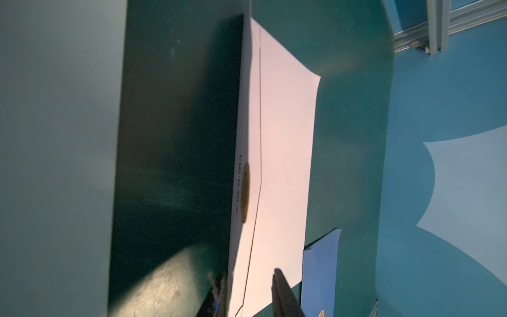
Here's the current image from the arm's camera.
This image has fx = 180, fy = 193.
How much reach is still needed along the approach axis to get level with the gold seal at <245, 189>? About 4.8 cm, forward only.
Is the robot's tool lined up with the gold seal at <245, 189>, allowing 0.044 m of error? Yes
